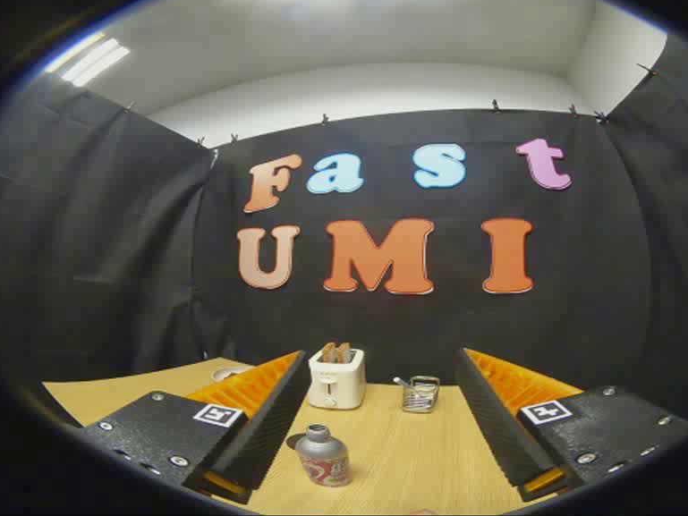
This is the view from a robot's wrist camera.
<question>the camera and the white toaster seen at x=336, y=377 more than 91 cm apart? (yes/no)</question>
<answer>No</answer>
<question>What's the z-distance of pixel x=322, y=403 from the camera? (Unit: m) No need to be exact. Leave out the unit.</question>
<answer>0.63</answer>
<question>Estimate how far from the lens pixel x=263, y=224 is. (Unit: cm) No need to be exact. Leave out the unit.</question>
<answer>109</answer>
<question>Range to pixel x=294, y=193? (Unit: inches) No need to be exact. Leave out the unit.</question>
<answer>42</answer>
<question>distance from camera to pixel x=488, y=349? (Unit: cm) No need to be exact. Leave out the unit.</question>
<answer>78</answer>
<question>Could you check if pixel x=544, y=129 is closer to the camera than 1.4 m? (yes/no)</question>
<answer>Yes</answer>
